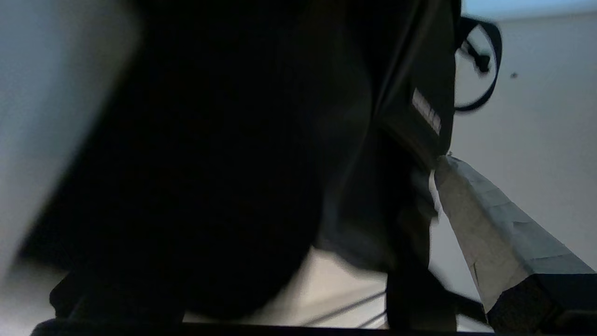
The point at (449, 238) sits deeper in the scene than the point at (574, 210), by 3.8 in.
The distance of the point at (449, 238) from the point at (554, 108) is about 10.3 in.
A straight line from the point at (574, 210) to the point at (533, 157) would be 3.6 in long.
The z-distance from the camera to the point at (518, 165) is 18.9 in.
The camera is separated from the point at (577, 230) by 16.6 in.
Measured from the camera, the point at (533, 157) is 18.5 in away.
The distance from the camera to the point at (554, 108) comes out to 18.4 in.
